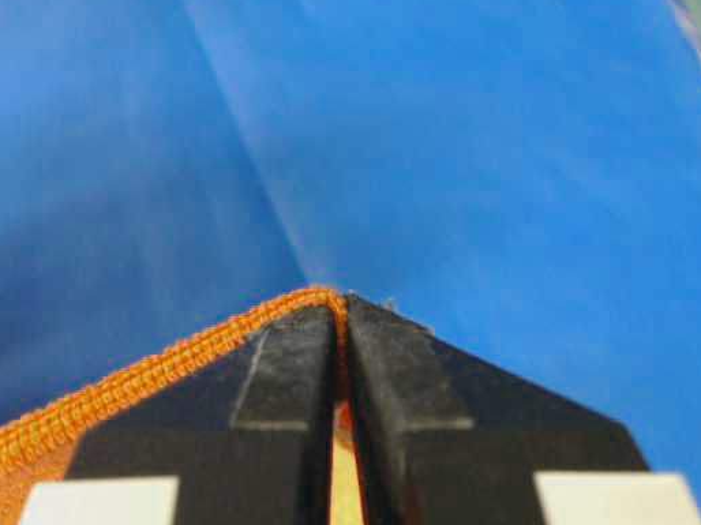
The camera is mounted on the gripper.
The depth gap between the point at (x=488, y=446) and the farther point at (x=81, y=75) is 214mm.
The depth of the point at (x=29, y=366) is 271mm.
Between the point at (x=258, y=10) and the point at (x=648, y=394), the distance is 184mm.
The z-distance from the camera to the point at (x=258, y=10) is 309mm.
